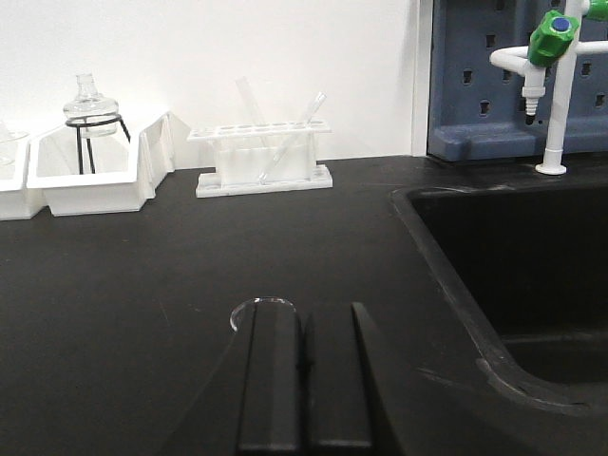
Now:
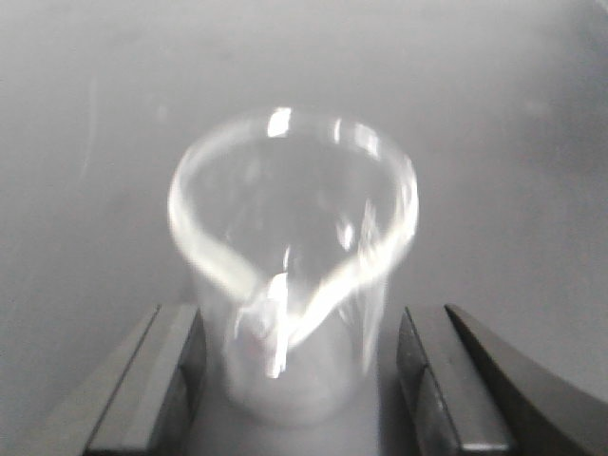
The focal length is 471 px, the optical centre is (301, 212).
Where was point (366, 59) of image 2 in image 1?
[288, 268]
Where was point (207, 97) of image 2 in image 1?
[216, 298]
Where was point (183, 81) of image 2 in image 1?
[203, 292]
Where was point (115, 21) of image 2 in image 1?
[158, 268]
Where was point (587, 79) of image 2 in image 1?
[390, 263]
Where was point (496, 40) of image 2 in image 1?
[350, 249]
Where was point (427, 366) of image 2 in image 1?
[309, 361]
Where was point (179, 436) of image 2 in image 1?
on the gripper
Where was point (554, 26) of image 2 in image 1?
[378, 238]
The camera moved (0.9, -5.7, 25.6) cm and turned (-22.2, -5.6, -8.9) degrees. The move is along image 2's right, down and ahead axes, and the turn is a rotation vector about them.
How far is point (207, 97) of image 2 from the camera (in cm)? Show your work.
Same point in image 1: (216, 298)
Lens distortion: small
With the camera's turn undone = (216, 298) rotated by (22.2, 5.6, 8.9) degrees = (265, 103)
Shift in x = 265 - 207 = 58 px
Pixels from centre = 265 - 301 = -36 px
Depth = (focal length * move right - pixels from centre * move ahead) / shift = (471 * 0.9 - (-36) * 25.6) / 58 = (423.9 - (-921.6)) / 58 = 1345.5 / 58 = 23.2 cm
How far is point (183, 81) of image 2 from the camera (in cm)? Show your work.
Same point in image 1: (203, 292)
Lens distortion: small
With the camera's turn undone = (203, 292) rotated by (22.2, 5.6, 8.9) degrees = (253, 95)
Shift in x = 253 - 183 = 70 px
Pixels from centre = 253 - 301 = -48 px
Depth = (focal length * move right - pixels from centre * move ahead) / shift = (471 * 0.9 - (-48) * 25.6) / 70 = (423.9 - (-1228.8)) / 70 = 1652.7 / 70 = 23.6 cm
